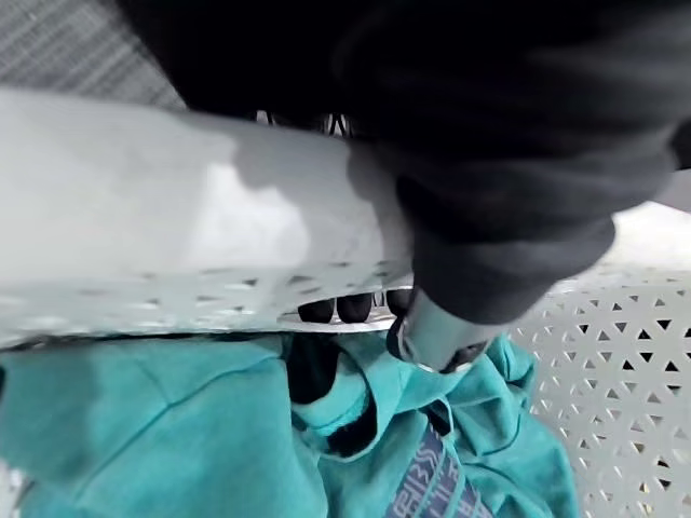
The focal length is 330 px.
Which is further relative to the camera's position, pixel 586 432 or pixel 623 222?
pixel 586 432

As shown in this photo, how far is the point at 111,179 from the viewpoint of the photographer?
5.1 centimetres

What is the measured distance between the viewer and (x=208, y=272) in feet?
0.199

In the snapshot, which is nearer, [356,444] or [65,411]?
[65,411]

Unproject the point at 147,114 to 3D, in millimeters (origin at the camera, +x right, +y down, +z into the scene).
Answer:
(-31, -24, 50)

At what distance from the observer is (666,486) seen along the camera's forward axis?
0.169 m

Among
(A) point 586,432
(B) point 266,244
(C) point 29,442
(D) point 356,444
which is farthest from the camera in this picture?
(A) point 586,432

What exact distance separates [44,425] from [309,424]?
0.078m

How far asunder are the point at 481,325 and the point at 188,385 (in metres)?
0.091

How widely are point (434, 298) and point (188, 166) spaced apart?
0.175ft

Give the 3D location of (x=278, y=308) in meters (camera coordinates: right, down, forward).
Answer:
(-0.023, 0.011, 0.097)

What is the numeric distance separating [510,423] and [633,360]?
82mm

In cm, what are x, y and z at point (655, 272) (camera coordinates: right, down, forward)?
(12.4, 0.1, 13.3)

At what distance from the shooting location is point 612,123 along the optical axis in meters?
0.040

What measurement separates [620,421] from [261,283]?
0.749ft

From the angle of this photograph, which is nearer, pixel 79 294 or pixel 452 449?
pixel 79 294

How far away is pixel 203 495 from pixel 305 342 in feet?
0.198

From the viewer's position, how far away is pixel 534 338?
236mm

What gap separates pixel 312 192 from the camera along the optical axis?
61 mm

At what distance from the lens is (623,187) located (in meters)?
0.048

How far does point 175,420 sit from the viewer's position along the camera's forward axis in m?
0.100

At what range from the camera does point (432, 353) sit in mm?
85

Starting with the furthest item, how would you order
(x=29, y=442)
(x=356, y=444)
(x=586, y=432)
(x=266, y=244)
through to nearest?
1. (x=586, y=432)
2. (x=356, y=444)
3. (x=29, y=442)
4. (x=266, y=244)
